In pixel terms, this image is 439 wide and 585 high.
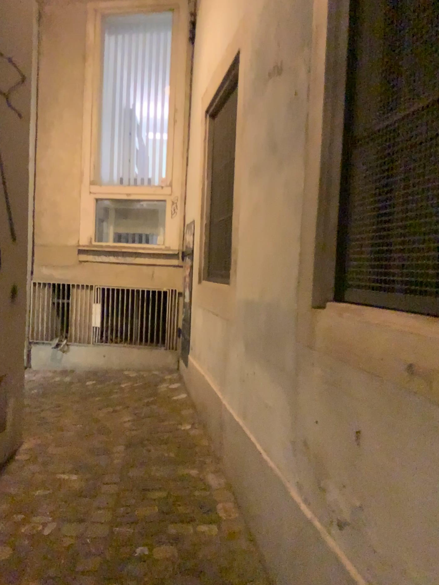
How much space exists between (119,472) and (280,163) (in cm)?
177

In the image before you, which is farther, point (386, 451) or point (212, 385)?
point (212, 385)

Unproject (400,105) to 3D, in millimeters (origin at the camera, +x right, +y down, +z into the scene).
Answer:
(436, -452, 1192)

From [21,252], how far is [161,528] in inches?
60.0

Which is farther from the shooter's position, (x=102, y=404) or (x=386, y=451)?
(x=102, y=404)

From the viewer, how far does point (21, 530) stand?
203cm

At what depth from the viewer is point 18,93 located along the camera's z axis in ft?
8.34

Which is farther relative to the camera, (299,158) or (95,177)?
(95,177)

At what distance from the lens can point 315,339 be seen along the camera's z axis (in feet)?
4.84

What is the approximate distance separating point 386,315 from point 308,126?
737 mm

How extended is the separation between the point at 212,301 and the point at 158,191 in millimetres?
1948

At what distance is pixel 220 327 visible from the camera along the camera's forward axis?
9.48 ft

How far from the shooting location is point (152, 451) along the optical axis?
286cm

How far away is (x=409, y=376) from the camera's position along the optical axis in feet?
3.27

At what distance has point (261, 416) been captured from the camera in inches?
79.1

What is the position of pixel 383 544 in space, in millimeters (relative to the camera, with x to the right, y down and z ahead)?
(355, 546, 1082)

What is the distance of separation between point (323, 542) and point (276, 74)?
1.62m

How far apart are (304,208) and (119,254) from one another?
11.3 ft

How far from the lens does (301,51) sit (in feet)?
5.40

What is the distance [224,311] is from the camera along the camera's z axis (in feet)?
9.14

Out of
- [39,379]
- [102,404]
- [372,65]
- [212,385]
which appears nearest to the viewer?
[372,65]

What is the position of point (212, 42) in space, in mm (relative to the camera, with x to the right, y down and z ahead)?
(-42, -1604, 3150)

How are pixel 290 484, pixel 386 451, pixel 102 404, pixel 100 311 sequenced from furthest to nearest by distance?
pixel 100 311 → pixel 102 404 → pixel 290 484 → pixel 386 451
